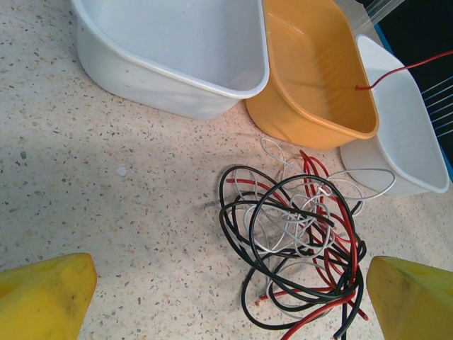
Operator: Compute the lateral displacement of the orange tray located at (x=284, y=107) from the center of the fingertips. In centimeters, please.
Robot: Maybe 4.9 centimeters right.
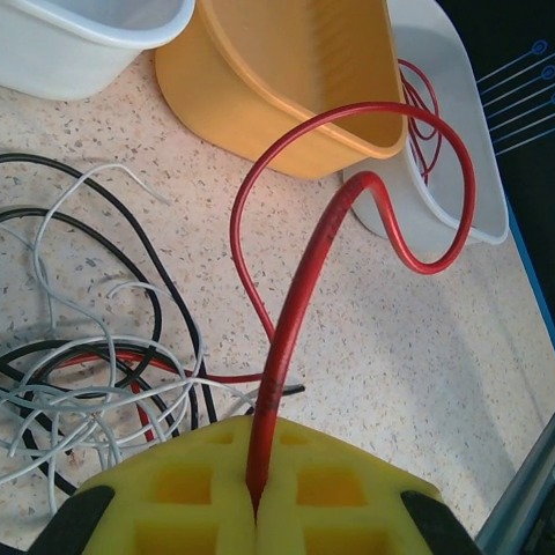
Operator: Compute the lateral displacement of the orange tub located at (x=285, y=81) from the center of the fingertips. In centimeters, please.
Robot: Maybe 1.9 centimeters right.
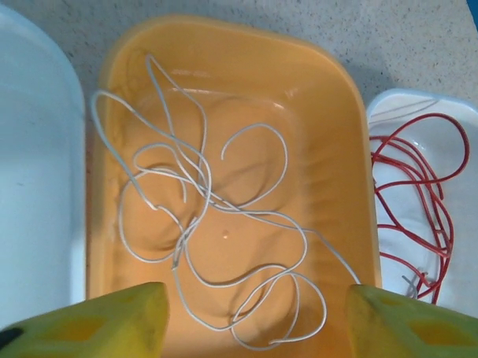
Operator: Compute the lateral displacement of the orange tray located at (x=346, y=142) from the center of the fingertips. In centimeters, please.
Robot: Maybe 6.2 centimeters right.
